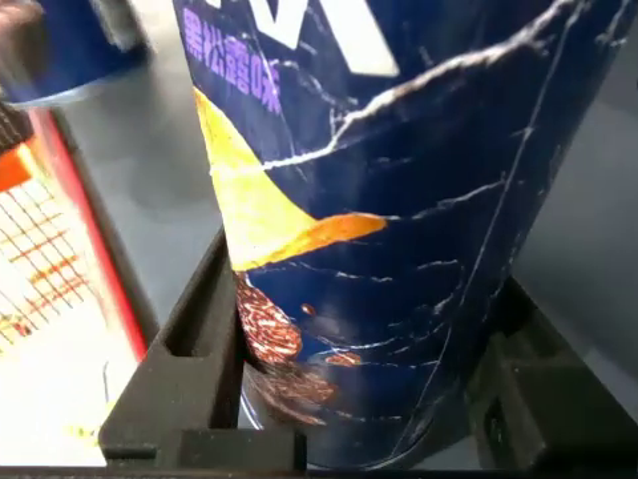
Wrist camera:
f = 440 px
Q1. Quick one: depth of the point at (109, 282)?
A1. About 21.4 centimetres

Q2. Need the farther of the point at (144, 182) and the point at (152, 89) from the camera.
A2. The point at (152, 89)

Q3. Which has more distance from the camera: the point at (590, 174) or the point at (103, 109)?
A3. The point at (103, 109)

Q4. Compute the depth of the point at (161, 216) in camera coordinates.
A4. About 24.5 centimetres

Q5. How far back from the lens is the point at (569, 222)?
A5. About 21.7 centimetres

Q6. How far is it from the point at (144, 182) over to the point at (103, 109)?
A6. About 11.4 centimetres

